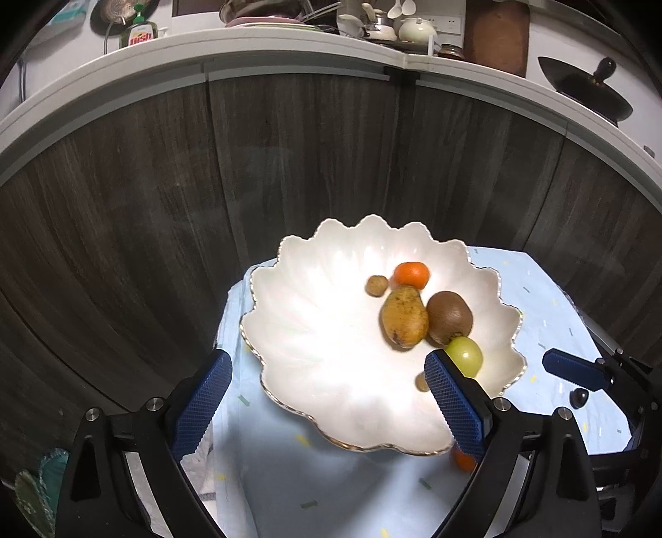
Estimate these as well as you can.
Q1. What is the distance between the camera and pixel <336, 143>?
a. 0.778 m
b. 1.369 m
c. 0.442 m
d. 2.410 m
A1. c.

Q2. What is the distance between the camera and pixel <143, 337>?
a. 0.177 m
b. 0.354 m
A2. b.

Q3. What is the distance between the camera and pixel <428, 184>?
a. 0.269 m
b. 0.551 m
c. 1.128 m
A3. b.

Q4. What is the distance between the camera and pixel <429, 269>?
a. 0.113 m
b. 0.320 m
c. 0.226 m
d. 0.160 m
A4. b.

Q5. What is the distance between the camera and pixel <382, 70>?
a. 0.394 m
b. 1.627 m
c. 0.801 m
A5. a.

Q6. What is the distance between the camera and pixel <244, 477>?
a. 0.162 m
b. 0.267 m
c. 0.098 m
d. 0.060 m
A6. a.

